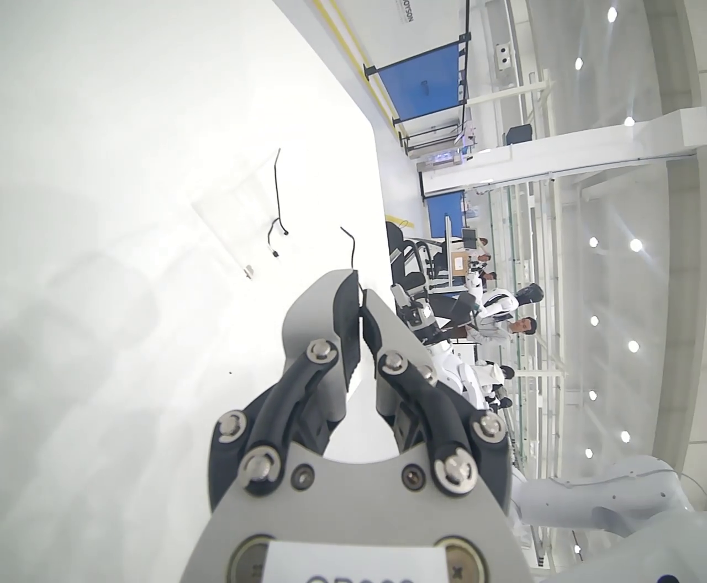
Depth of pixel (489, 573) from the viewer, in millimetres? -> ~42 millimetres.
How much farther than pixel (479, 418) is pixel (168, 273) from the camera, in millimetres? -> ~115 millimetres.
I'm trying to figure out how much farther back pixel (542, 415) is than pixel (221, 377). Any idea, in millimetres? -> ~4976 millimetres.
In this image, is pixel (479, 77) over 2000 millimetres away from the camera? -> Yes.
How far does pixel (489, 573) sit from pixel (221, 377), in millimetres? -> ~229 millimetres.
Pixel (615, 344) is how far from the camera, in millimetres? -> ~4242 millimetres.
